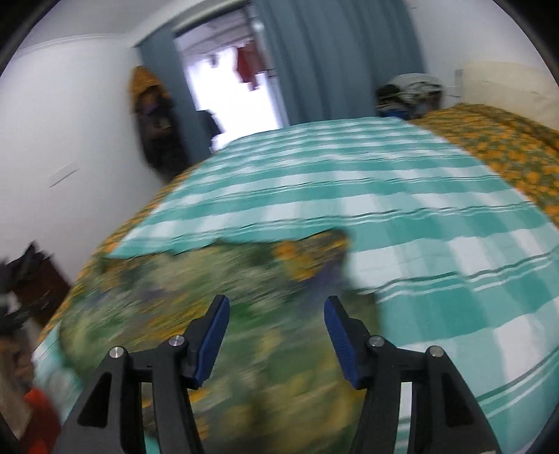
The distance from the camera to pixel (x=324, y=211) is 42.0 cm.
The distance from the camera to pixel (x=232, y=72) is 270.2 cm.
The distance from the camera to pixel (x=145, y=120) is 171.4 cm.
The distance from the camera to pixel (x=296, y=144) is 96.9 cm.
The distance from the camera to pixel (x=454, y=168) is 45.8 cm.
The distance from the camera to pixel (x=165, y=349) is 6.6 cm.
